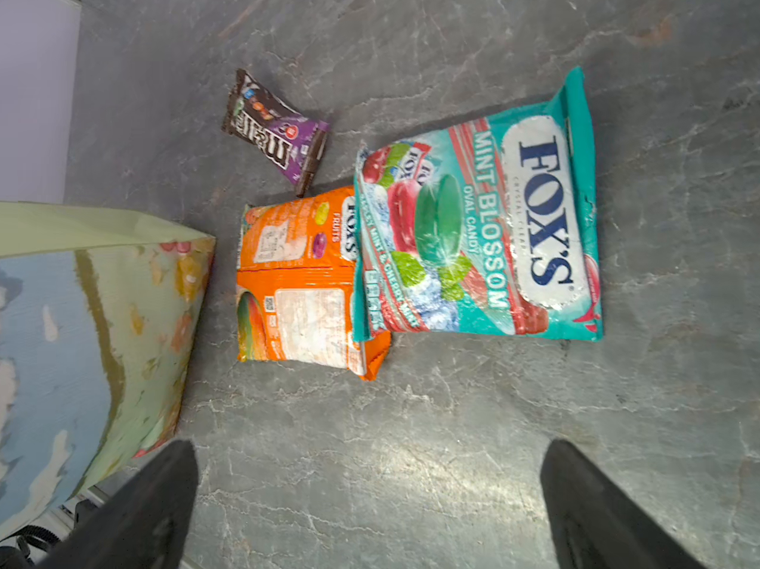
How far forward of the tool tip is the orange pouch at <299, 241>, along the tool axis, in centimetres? Around 20.5 cm.
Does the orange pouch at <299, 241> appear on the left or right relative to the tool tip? Left.
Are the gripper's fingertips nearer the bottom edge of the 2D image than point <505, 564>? No.
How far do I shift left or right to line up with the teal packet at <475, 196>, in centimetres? Right 6.1 cm.
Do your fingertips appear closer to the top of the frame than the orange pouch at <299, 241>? No.
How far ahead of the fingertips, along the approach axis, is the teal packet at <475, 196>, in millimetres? Around 152 mm.
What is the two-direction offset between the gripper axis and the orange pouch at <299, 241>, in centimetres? Left 5.1 cm; down 4.8 cm.
